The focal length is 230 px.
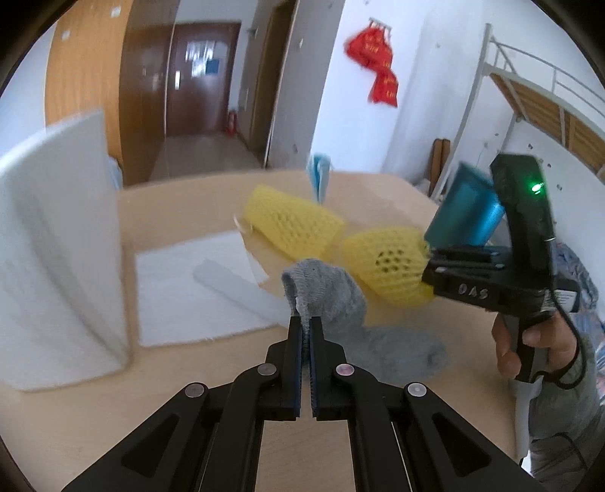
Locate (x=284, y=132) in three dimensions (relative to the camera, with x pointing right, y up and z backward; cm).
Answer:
(-16.2, 111.6, -175.5)

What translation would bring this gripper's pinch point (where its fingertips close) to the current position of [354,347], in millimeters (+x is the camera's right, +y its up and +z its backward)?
(39, -29, -36)

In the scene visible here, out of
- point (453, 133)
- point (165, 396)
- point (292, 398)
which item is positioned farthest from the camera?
point (453, 133)

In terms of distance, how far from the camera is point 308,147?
149.4cm

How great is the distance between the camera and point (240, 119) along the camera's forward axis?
2.899 meters

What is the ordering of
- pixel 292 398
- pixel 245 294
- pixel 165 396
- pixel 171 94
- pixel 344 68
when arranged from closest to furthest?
pixel 292 398, pixel 165 396, pixel 245 294, pixel 344 68, pixel 171 94

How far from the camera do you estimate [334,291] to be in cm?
14.2

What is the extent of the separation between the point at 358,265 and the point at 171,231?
0.713 ft

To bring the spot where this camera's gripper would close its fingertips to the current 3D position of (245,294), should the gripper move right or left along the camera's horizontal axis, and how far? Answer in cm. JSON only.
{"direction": "left", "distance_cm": 5.2}

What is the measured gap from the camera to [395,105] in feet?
4.355

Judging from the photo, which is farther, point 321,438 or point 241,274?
point 241,274

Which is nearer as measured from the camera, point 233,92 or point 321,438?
point 321,438

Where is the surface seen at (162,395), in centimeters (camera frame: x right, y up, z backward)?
(-10.1, -9.4, -12.4)

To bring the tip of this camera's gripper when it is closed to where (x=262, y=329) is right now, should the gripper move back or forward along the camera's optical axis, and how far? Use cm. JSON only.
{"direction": "forward", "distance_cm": 5.3}

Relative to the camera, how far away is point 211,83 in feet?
8.389

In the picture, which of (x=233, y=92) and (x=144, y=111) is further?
(x=233, y=92)

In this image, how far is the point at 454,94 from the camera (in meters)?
1.462

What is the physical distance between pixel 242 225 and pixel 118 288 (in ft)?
0.544

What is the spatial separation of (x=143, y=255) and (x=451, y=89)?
259.5 cm

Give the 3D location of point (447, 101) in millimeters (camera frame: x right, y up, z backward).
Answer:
(1395, 1564, -1519)

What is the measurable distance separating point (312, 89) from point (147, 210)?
1.526 m

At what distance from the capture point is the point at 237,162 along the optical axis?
234.9 centimetres

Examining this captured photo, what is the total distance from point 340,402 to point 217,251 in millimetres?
197

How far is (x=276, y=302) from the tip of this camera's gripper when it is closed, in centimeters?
7.7

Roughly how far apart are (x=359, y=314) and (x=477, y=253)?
126 mm

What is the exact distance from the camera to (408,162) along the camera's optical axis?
6.304ft

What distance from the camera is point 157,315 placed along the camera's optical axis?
165 mm
